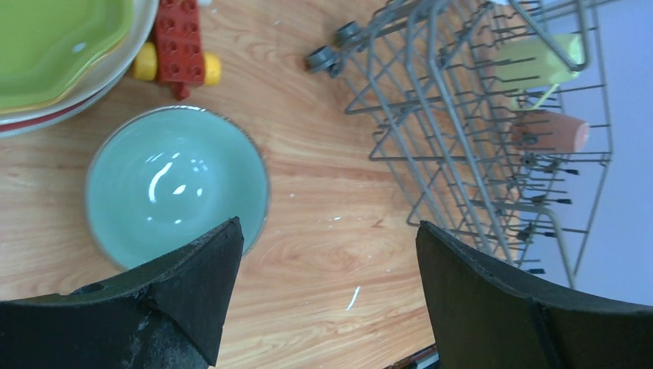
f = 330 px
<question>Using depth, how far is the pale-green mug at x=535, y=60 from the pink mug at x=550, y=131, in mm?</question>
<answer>Around 134 mm.</answer>
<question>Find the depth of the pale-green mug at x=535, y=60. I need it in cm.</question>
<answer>Around 49.7 cm.</answer>
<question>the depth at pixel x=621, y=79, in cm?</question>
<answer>Around 70.5 cm.</answer>
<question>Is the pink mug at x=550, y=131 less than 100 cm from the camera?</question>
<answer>Yes.</answer>
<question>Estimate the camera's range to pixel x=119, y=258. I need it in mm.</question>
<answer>Around 195 mm.</answer>
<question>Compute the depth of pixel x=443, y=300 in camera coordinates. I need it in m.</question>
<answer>Around 0.113 m.</answer>
